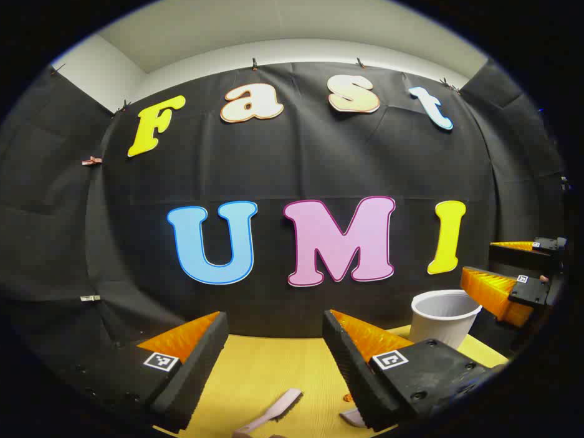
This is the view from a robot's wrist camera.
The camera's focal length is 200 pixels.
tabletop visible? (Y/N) Y
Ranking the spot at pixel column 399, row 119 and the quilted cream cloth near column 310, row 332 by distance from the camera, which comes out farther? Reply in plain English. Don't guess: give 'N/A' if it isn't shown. N/A
